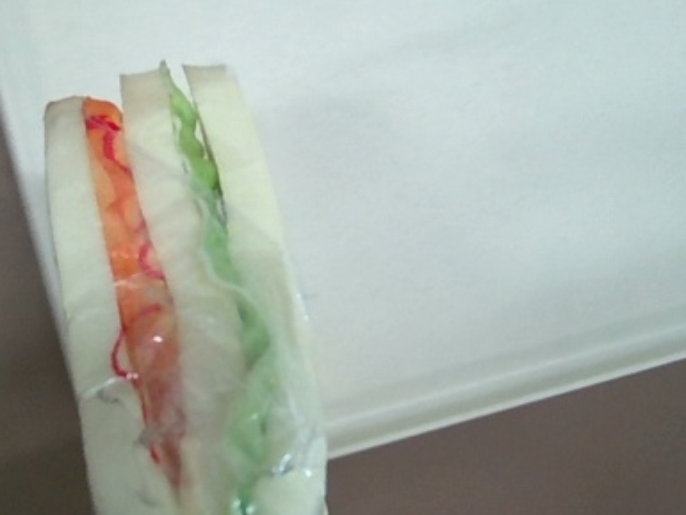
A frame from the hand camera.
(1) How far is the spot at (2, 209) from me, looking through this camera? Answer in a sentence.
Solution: The spot at (2, 209) sits 0.241 m from the camera.
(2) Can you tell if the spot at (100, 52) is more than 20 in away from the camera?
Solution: No
